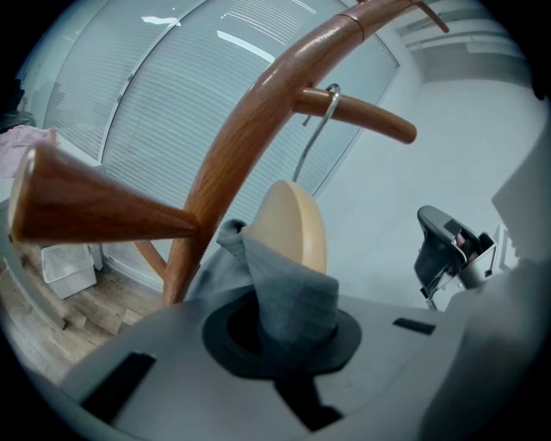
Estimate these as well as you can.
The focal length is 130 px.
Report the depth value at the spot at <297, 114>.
45.9 centimeters
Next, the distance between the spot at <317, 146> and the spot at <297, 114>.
16.9 centimeters
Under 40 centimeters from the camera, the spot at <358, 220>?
No
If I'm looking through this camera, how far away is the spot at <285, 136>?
49.3 centimeters
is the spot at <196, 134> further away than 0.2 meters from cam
Yes
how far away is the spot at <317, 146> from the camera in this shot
54.5 centimeters
